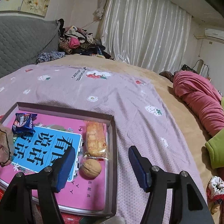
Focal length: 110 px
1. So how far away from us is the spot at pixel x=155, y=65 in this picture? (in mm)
approx. 2310 millimetres
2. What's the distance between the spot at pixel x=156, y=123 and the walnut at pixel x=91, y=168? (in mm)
approx. 257 millimetres
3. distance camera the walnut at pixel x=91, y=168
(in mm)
approx. 153 millimetres
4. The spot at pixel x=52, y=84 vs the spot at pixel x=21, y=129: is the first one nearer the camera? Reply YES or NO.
NO
